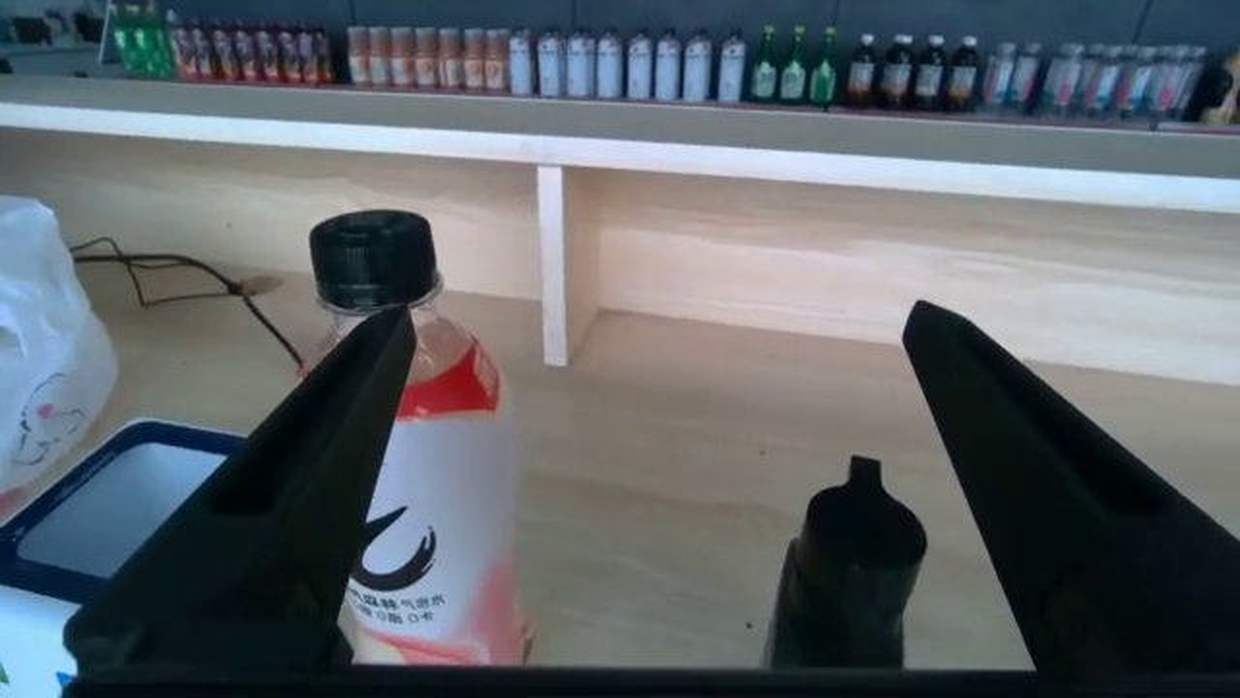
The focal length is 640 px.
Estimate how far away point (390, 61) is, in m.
1.828
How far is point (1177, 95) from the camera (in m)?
1.377
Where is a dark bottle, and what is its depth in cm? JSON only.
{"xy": [927, 88], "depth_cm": 158.6}
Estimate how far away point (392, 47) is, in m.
1.805
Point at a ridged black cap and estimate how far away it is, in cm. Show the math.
Pixel: (372, 245)
Endpoints: (315, 269), (433, 249)
Size in the image = sqrt((433 - 315)**2 + (269 - 249)**2) = 120 px
True size ~ 2.8 cm
Distance from the camera = focal length * true size / size in the image = 640 * 2.8 / 120 = 14.9 cm
